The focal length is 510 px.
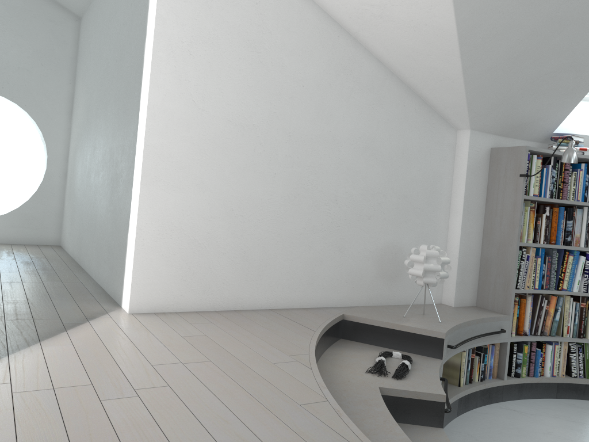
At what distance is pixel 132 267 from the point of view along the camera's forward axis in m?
3.00

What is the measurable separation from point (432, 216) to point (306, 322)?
1621 millimetres

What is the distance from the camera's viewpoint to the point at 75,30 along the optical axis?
5832 millimetres

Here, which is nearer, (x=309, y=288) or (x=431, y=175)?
(x=309, y=288)

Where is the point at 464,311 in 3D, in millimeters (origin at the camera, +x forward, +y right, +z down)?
(4084, 1362, 844)

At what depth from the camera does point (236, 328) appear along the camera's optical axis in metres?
2.89

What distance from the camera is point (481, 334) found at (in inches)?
148

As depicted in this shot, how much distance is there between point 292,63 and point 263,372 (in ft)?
6.97

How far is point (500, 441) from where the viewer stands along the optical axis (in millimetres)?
3344

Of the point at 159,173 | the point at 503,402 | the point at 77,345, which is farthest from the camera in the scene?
the point at 503,402

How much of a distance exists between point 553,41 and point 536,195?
128 cm

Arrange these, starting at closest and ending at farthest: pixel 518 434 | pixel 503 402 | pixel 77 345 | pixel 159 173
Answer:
pixel 77 345, pixel 159 173, pixel 518 434, pixel 503 402

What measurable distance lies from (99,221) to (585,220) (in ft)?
13.1

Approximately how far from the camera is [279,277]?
3511 mm

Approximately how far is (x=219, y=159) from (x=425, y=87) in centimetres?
175

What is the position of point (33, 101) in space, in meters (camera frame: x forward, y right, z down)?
(5.65, -2.89, -1.15)

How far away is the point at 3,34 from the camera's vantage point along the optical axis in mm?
5473

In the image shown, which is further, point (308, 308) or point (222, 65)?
point (308, 308)

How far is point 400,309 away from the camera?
153 inches

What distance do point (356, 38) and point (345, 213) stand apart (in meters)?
1.28

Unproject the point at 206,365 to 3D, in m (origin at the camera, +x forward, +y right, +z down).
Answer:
(2.21, -0.38, 0.69)

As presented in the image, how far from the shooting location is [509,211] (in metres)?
4.15

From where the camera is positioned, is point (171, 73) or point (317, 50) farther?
point (317, 50)
